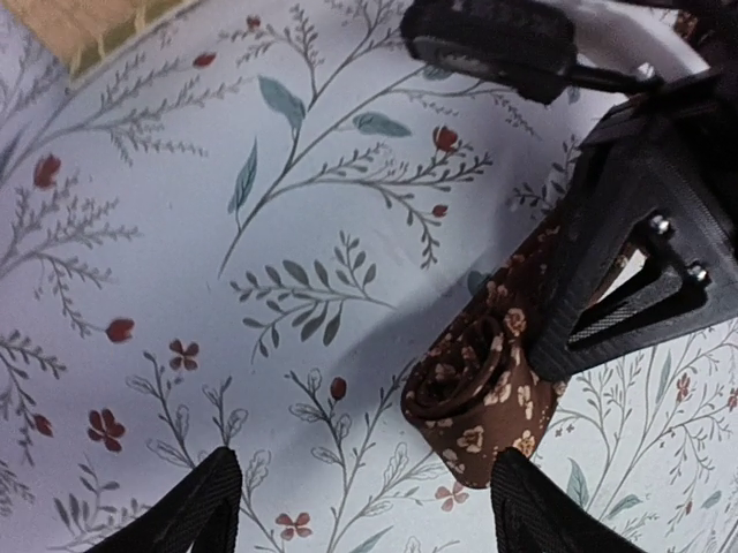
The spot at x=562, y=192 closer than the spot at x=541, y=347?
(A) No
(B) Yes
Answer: A
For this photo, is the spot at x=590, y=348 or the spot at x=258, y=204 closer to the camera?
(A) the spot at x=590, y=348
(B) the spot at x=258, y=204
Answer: A
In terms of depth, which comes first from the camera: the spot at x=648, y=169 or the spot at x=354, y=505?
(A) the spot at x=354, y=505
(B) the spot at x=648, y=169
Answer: B
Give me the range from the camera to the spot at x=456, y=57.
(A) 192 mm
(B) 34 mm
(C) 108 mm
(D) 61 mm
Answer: C
